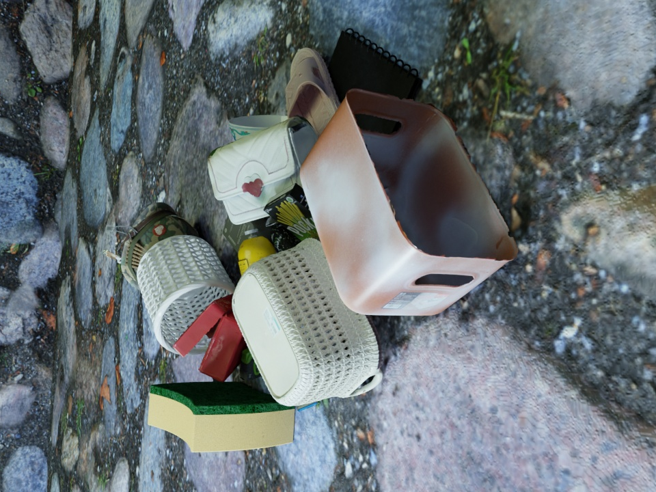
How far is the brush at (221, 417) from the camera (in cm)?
116.0
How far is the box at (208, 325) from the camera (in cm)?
118.9
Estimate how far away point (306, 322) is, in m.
0.877
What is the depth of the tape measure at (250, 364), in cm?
120.0
